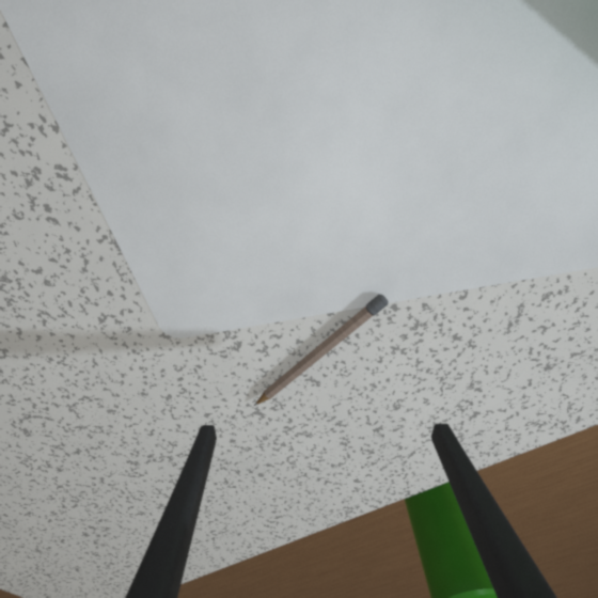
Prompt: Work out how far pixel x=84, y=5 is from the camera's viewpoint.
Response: It's 4.5 inches away.

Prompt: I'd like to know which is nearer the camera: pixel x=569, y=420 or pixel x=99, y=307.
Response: Pixel x=99, y=307 is closer.

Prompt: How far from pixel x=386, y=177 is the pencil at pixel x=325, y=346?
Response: About 3.6 inches apart.

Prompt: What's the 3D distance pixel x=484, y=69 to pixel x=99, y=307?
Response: 8.1 inches

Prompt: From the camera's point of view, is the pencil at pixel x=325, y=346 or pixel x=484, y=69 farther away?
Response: The pencil at pixel x=325, y=346 sits farther back.

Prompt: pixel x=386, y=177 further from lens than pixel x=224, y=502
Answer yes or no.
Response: No

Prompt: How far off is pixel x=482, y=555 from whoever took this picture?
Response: Maybe 3.6 inches.

